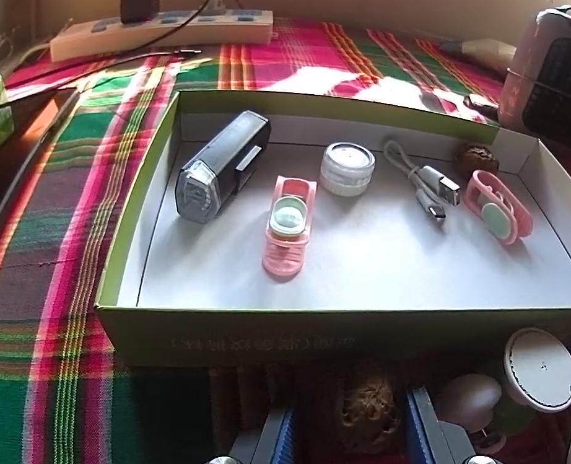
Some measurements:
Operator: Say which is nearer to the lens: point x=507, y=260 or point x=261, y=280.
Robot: point x=261, y=280
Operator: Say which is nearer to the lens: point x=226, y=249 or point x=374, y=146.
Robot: point x=226, y=249
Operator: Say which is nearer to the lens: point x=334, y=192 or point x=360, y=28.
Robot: point x=334, y=192
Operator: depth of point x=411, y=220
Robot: around 192 mm
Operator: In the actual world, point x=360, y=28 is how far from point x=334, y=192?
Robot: around 417 mm
